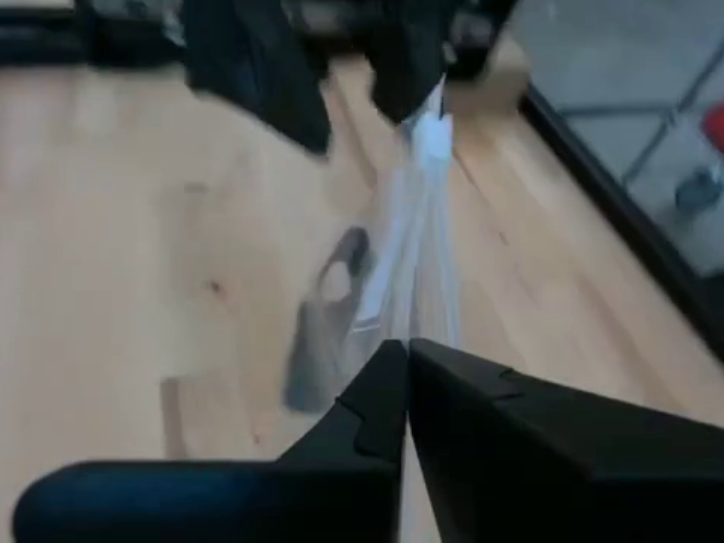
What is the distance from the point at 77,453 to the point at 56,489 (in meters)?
0.249

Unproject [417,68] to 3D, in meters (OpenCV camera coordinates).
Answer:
(0.020, -0.073, 0.175)

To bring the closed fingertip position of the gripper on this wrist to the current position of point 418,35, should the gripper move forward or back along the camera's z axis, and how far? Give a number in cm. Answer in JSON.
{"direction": "forward", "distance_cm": 7.2}

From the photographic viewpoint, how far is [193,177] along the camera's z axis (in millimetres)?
370

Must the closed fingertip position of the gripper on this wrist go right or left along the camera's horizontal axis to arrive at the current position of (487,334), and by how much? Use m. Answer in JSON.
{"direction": "right", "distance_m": 0.074}

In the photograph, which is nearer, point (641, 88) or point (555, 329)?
point (555, 329)

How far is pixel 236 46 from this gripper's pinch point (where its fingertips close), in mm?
134

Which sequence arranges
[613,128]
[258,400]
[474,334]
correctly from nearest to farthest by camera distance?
1. [258,400]
2. [474,334]
3. [613,128]

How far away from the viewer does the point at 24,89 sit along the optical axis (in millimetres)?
403

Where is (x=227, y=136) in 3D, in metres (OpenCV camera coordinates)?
(-0.112, -0.112, 0.404)

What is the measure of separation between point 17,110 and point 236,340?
0.280 meters

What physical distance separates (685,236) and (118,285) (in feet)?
5.568

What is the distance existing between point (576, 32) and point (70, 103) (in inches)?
102.08

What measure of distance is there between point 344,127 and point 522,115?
0.614 ft

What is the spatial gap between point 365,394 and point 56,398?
0.808ft

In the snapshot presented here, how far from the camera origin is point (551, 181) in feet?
1.425

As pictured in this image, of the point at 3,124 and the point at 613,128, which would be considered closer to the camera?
the point at 3,124

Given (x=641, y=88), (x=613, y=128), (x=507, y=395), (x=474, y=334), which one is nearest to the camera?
(x=507, y=395)

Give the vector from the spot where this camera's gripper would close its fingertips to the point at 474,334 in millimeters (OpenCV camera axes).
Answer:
(64, 22, 212)

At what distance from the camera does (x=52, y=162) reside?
35.8cm

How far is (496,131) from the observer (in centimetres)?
46.9

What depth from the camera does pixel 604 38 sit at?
240.8 centimetres

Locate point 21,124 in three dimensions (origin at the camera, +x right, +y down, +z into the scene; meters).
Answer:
(-0.267, -0.115, 0.377)

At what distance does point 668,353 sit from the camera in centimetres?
33.7

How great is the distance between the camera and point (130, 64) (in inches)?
17.57

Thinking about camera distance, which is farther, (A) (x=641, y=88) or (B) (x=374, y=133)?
(A) (x=641, y=88)

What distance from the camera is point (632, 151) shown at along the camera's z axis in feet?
5.898
